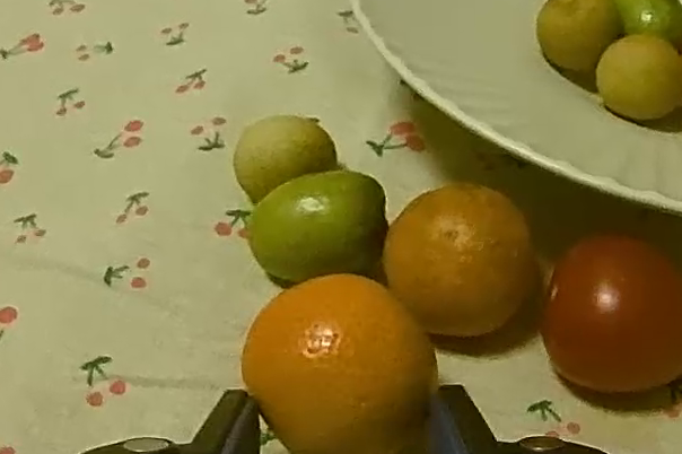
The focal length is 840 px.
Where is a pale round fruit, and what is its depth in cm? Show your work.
Location: (283, 157)
Opposite edges: (234, 171), (327, 131)
Size in the image = sqrt((327 - 234)^2 + (171 - 131)^2) = 101 px
Actual size: about 2.7 cm
Distance = focal length * actual size / size in the image = 840 * 2.7 / 101 = 22.5 cm
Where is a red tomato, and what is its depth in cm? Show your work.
Location: (622, 313)
Opposite edges: (623, 236), (623, 396)
Size in the image = 396 - 236 = 160 px
Actual size: about 3.6 cm
Distance = focal length * actual size / size in the image = 840 * 3.6 / 160 = 18.9 cm
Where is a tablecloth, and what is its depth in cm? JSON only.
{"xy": [33, 59], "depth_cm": 29.0}
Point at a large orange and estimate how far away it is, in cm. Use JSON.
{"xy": [340, 372], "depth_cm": 15.6}
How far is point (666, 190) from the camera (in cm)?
18.2
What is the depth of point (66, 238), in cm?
22.5
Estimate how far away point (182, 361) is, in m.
0.195
